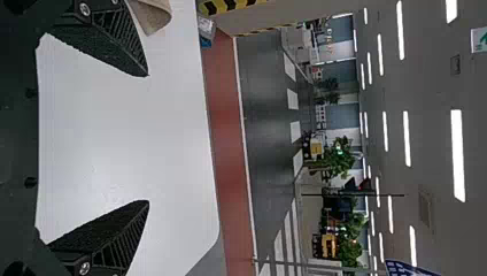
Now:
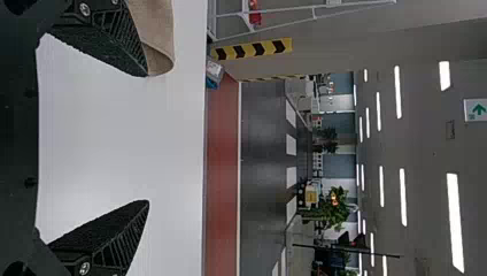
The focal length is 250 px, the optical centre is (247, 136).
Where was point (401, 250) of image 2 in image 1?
[405, 189]
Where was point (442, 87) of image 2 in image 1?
[448, 20]
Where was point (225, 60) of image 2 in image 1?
[216, 14]
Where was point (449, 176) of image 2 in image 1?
[453, 112]
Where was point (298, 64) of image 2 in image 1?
[293, 11]
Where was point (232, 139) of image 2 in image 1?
[233, 98]
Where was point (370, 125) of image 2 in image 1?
[372, 71]
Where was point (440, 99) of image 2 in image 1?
[445, 33]
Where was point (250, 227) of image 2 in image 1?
[260, 181]
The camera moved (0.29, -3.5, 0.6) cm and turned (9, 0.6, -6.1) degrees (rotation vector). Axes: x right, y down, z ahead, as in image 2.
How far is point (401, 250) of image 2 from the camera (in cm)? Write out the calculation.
In image 1: (405, 189)
Lens distortion: small
Without the rotation = (405, 189) rotated by (-9, -0.6, 6.1) degrees = (401, 249)
Shift in y = 249 − 250 = -1 px, too small to triangulate
Depth ≈ 580.2 cm
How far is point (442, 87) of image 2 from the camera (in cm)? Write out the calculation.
In image 1: (448, 20)
Lens distortion: small
Without the rotation = (448, 20) rotated by (-9, -0.6, 6.1) degrees = (442, 86)
Shift in y = 86 − 87 = -1 px, too small to triangulate
Depth ≈ 356.7 cm
